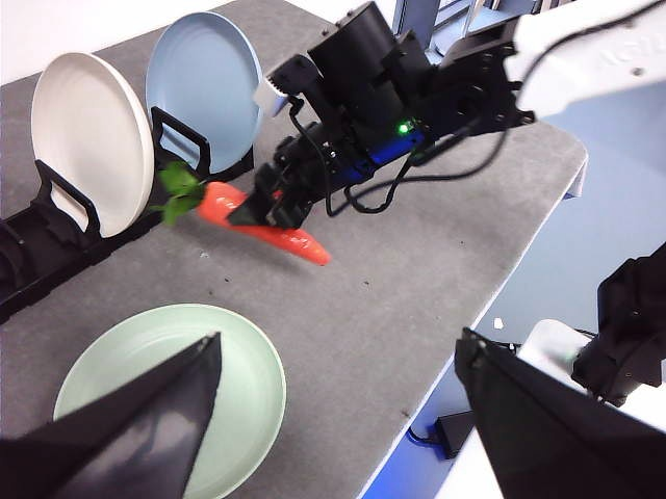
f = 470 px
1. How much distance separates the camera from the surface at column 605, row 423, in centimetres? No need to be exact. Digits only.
8
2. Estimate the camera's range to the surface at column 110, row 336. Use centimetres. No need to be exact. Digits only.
46
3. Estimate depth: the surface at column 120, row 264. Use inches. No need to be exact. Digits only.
22
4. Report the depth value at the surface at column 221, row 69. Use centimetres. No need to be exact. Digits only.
61
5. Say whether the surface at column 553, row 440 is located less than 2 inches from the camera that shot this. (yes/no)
no
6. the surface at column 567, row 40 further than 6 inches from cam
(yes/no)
yes
